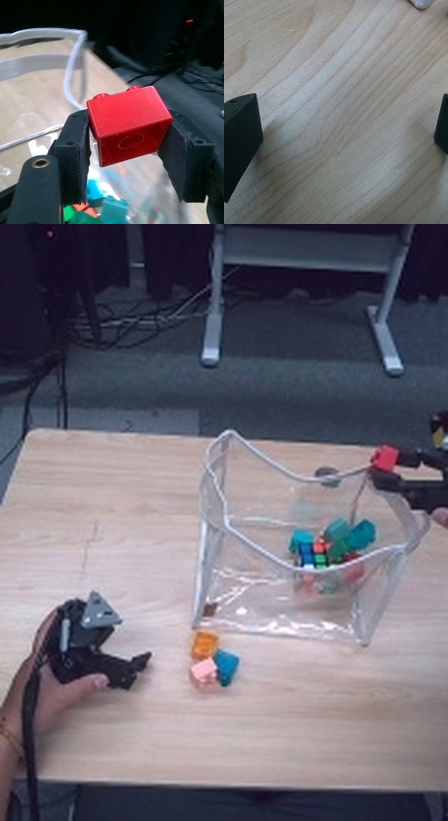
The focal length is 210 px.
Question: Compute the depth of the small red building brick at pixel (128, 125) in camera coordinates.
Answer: 3.3 inches

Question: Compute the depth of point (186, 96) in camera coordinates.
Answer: 64.9 inches

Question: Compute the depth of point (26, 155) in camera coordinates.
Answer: 14.1 inches

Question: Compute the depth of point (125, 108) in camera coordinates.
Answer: 3.5 inches

